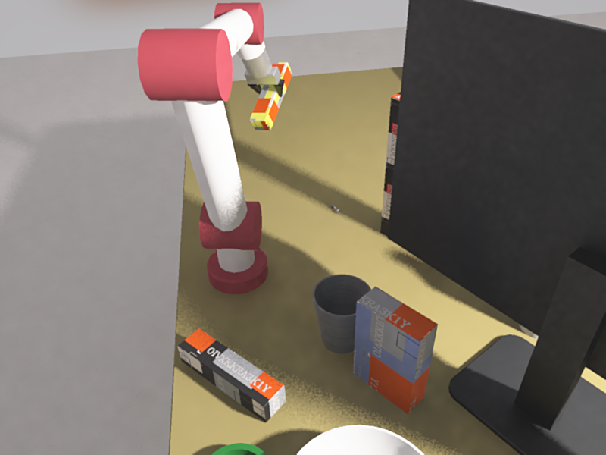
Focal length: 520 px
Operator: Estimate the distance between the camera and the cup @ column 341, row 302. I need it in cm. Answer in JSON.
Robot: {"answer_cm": 84.3}
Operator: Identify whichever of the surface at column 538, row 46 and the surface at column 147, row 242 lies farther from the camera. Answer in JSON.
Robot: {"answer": "surface at column 147, row 242"}
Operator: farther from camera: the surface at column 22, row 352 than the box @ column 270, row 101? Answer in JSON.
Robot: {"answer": true}
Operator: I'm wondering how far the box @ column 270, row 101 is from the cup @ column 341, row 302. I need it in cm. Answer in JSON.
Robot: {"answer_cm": 61.9}
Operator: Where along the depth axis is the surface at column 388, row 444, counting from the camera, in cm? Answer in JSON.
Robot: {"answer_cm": 64.5}
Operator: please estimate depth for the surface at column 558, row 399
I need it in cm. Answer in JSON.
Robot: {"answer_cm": 65.8}
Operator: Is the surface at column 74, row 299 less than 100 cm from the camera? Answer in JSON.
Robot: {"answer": false}
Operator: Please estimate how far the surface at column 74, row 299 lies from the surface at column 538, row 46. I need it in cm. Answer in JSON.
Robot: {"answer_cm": 212.8}
